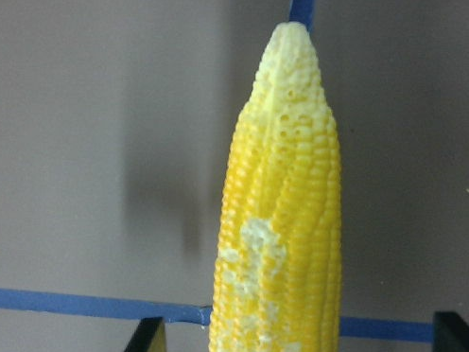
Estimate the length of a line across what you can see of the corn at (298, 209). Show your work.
Real size ≈ 4.3 cm
Endpoints: (222, 206), (339, 211)
Size in pixels = √((339 - 222)² + (211 - 206)²) = 117 px
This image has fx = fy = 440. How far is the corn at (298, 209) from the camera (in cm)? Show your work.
Depth = focal length × real size / size in pixels = 440 × 4.3 / 117 = 16.2 cm
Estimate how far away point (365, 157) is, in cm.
19.5
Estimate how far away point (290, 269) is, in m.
0.154
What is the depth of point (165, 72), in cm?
18.7
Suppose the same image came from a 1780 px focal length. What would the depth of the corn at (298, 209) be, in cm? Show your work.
Depth = focal length × real size / size in pixels = 1780 × 4.3 / 117 = 65.4 cm
